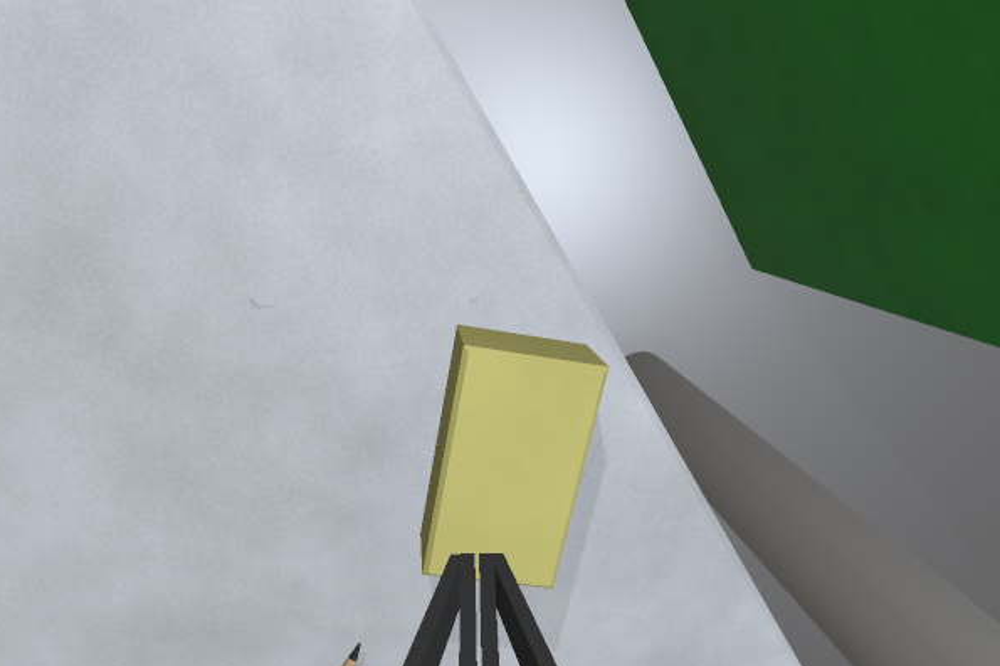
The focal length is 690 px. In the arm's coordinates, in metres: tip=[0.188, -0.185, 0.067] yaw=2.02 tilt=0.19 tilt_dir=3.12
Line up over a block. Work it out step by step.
Block: at (510, 451)
Spot straight below the gripper: (458, 467)
Error right in the picture ≈ 0.011 m
Error up in the picture ≈ 0.002 m
Picture right, in the arm's axes = (cos(yaw), sin(yaw)) = (cos(2.02), sin(2.02)) = (-0.434, 0.901)
Picture up, in the arm's axes = (-sin(yaw), cos(yaw)) = (-0.901, -0.434)
Move = error right * picture right + error up * picture up = 0.011 * (-0.434, 0.901) + 0.002 * (-0.901, -0.434) = (-0.007, 0.009) m
Goal = tip + move = (0.188, -0.185) + (-0.007, 0.009) = (0.181, -0.176) m
Distance to move = sqrt((-0.007)^2 + 0.009^2) = 0.011 m
Lined up to begin with (within 0.02 m)? 0.011 < 0.02, so yes
